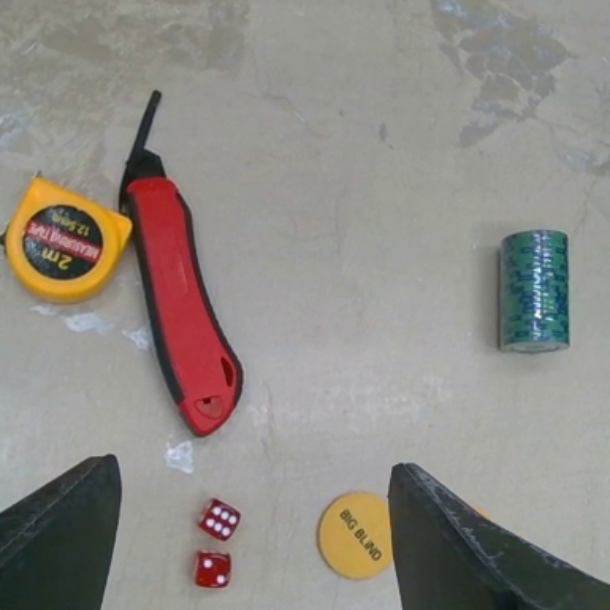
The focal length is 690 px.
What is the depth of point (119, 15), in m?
0.397
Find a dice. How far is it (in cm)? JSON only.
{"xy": [221, 518], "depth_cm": 35.9}
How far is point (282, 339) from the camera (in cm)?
39.6
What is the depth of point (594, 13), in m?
0.485
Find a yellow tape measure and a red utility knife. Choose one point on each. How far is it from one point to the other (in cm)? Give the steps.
Yellow tape measure: at (67, 236), depth ≈ 35.3 cm
Red utility knife: at (202, 368), depth ≈ 36.1 cm
Difference across the image ≈ 9.7 cm
Depth difference = 36.1 - 35.3 = 0.8 cm
Total distance = √(difference across the image² + depth difference²) = √(9.7² + 0.8²) = 9.7 cm
